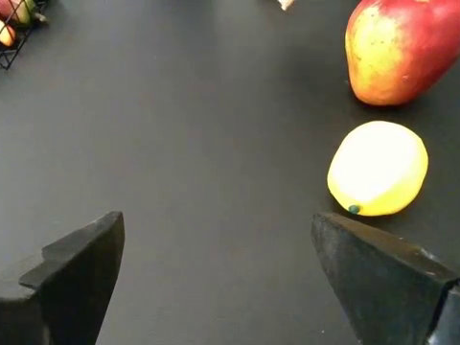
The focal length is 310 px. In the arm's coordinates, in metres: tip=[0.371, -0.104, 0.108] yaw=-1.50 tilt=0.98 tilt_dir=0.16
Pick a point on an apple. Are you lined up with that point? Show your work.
Apple: pixel (406, 47)
Where the gripper would land if it went straight down: (229, 306)
Offset right in the image ≈ 0.131 m
Offset up in the image ≈ 0.139 m
Image right, in the arm's axes = (cos(yaw), sin(yaw)) = (cos(-1.50), sin(-1.50)) = (0.071, -0.997)
Image up, in the arm's axes = (-sin(yaw), cos(yaw)) = (0.997, 0.071)
Move = offset right * image right + offset up * image up = 0.131 * (0.071, -0.997) + 0.139 * (0.997, 0.071) = (0.148, -0.121) m
New position = tip + move = (0.371, -0.104) + (0.148, -0.121) = (0.519, -0.225) m
Length of the move = sqrt(0.148^2 + (-0.121)^2) = 0.191 m
Lined up (within 0.02 m)? 0.191 >= 0.02, so no
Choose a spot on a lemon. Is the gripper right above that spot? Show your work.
Lemon: pixel (379, 168)
Where the gripper would land if it went straight down: (229, 306)
Offset right in the image ≈ 0.096 m
Offset up in the image ≈ 0.062 m
Image right, in the arm's axes = (cos(yaw), sin(yaw)) = (cos(-1.50), sin(-1.50)) = (0.071, -0.997)
Image up, in the arm's axes = (-sin(yaw), cos(yaw)) = (0.997, 0.071)
Move = offset right * image right + offset up * image up = 0.096 * (0.071, -0.997) + 0.062 * (0.997, 0.071) = (0.069, -0.091) m
New position = tip + move = (0.371, -0.104) + (0.069, -0.091) = (0.440, -0.195) m
Length of the move = sqrt(0.069^2 + (-0.091)^2) = 0.114 m
Lined up (within 0.02 m)? 0.114 >= 0.02, so no
